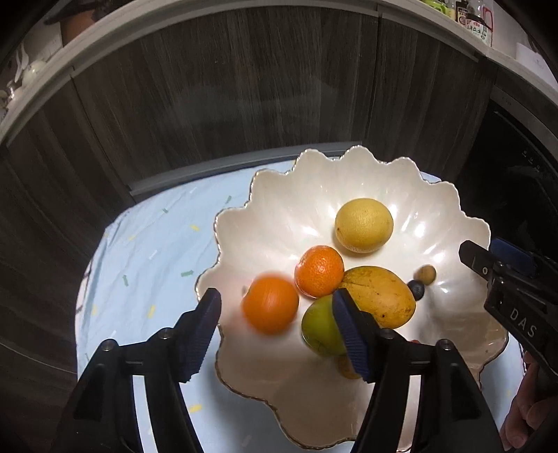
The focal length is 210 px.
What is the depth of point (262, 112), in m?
0.366
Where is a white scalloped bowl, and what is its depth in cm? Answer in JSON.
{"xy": [314, 195], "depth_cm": 23.3}
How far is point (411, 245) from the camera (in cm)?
21.5
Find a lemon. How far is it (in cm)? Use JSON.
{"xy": [363, 225], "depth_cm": 18.1}
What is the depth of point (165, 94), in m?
0.289
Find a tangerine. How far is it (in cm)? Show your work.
Pixel: (319, 271)
Opposite edges: (305, 294), (334, 249)
Size in the image = sqrt((334 - 305)**2 + (294 - 249)**2) = 54 px
Physical size ~ 4.5 cm
Depth = focal length * physical size / size in the image = 210 * 4.5 / 54 = 17.5 cm
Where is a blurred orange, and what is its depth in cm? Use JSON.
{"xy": [270, 304], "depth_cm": 14.9}
